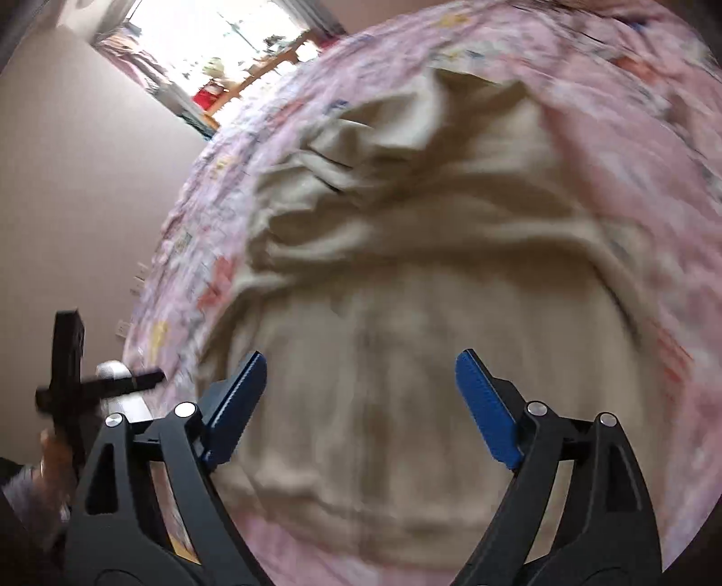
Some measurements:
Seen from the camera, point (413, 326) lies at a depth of 295mm.
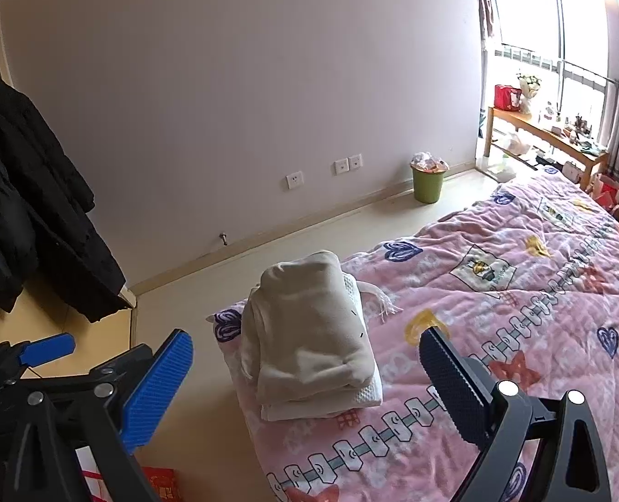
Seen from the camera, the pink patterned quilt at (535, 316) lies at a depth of 560mm.
